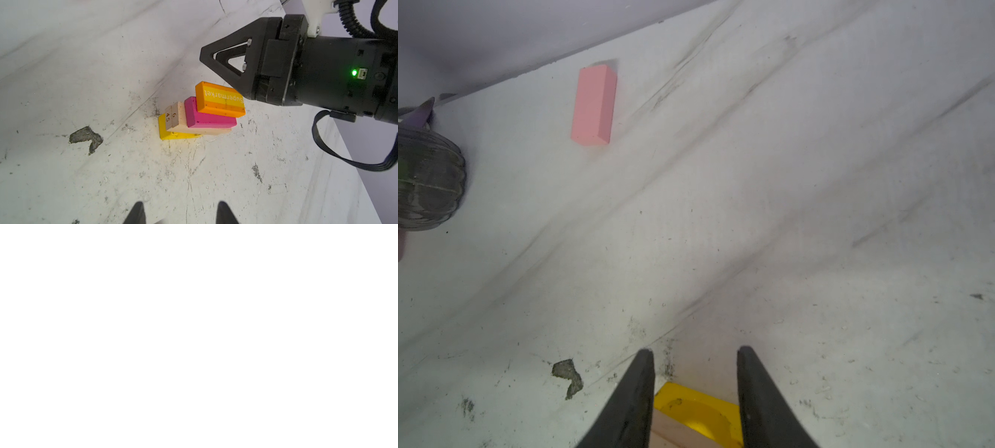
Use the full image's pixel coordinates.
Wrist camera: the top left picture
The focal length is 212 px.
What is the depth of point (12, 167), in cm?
18.4
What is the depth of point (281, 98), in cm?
16.1
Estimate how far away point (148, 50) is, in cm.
30.5
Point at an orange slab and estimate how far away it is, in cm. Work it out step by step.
Pixel: (220, 103)
Opposite edges: (218, 115), (222, 86)
Apparent size = sqrt((222 - 218)^2 + (115 - 86)^2) = 29 px
Real size ≈ 2.9 cm
Depth = focal length * real size / apparent size = 212 * 2.9 / 29 = 21.2 cm
